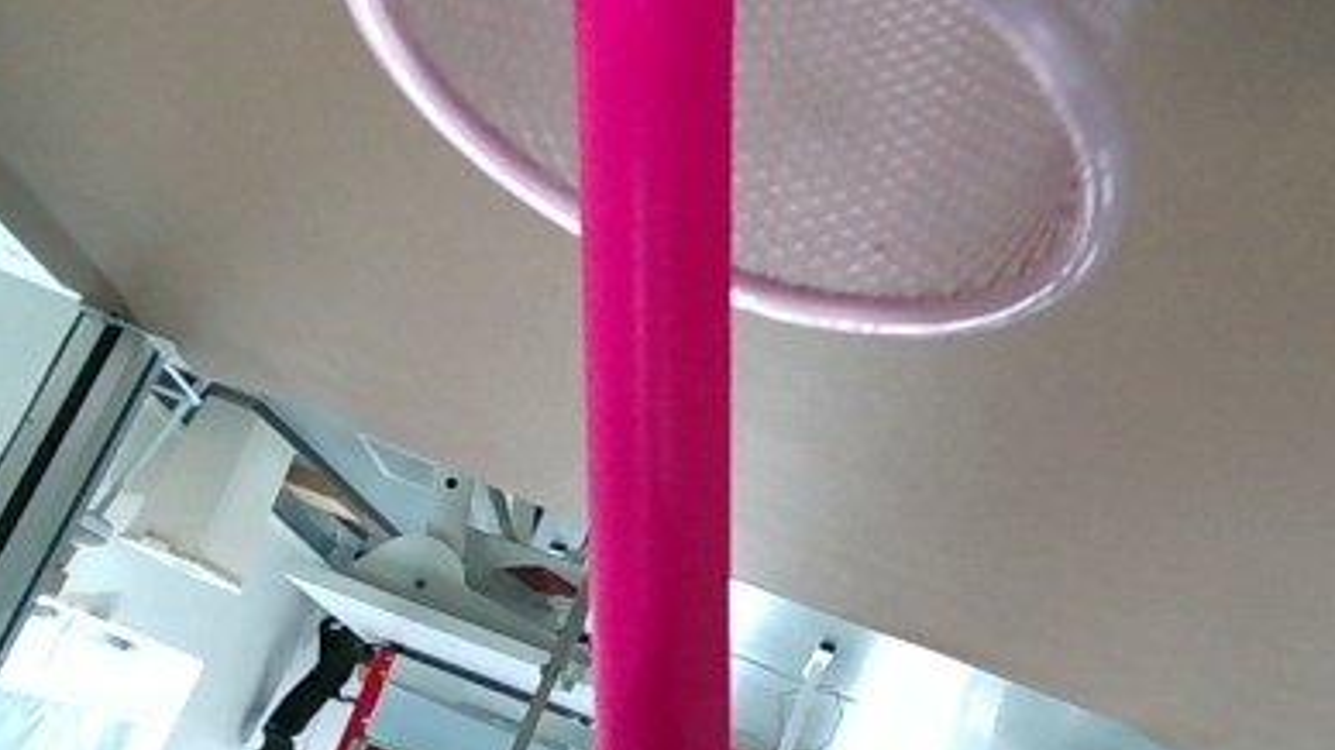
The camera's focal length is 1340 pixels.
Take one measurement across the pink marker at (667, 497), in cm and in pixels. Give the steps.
True size: about 1.4 cm
Edge pixels: (590, 497), (727, 497)
Size in pixels = 727 - 590 = 137 px
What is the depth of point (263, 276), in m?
0.57
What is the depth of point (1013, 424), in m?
0.44
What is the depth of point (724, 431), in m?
0.13
